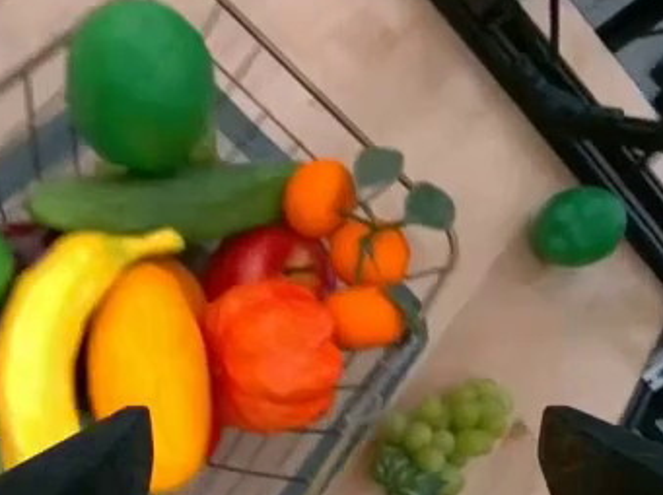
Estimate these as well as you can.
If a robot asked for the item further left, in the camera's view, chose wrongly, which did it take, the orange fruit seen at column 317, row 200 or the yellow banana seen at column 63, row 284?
The orange fruit
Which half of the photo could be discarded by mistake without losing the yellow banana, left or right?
Right
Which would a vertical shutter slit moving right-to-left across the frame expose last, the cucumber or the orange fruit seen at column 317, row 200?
The cucumber
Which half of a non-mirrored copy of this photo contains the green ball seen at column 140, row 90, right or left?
Left
